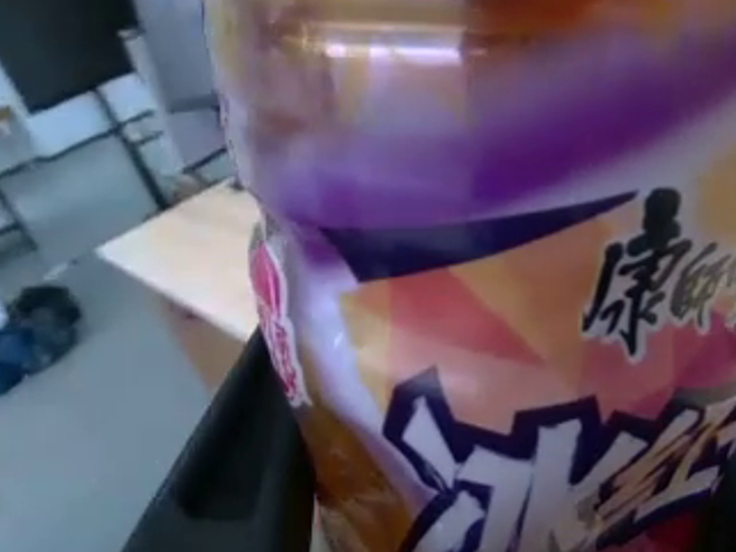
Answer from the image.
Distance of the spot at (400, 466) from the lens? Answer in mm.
The spot at (400, 466) appears at a camera distance of 75 mm.
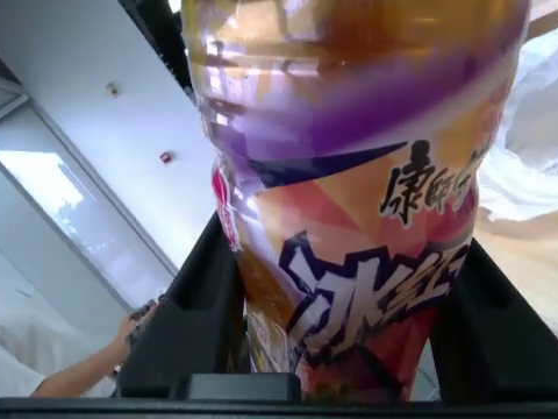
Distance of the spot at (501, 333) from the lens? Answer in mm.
The spot at (501, 333) appears at a camera distance of 72 mm.
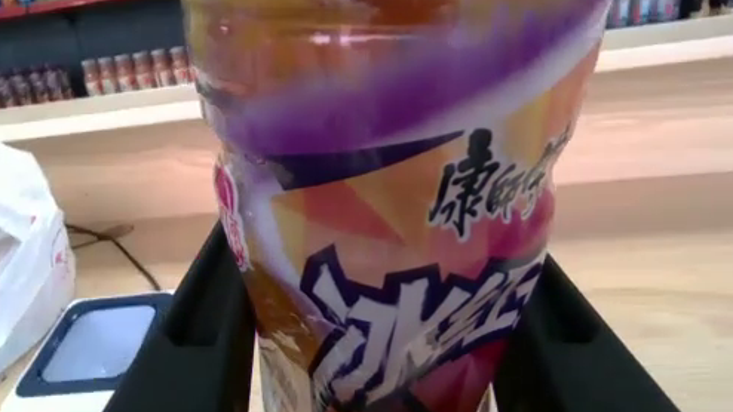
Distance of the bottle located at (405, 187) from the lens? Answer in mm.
The bottle located at (405, 187) appears at a camera distance of 65 mm.
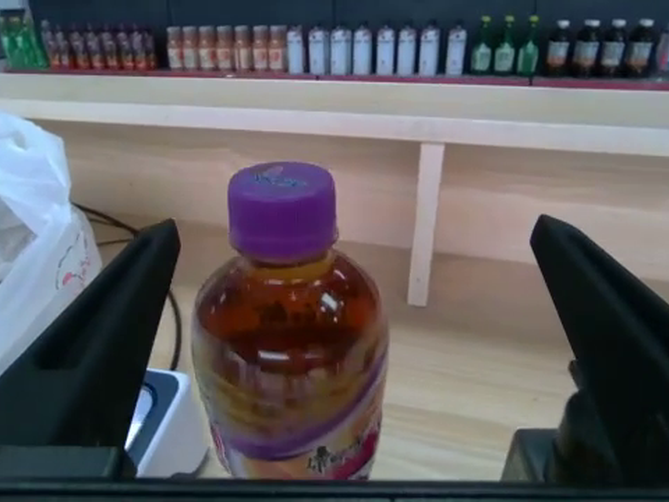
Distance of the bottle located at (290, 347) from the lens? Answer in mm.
The bottle located at (290, 347) appears at a camera distance of 120 mm.
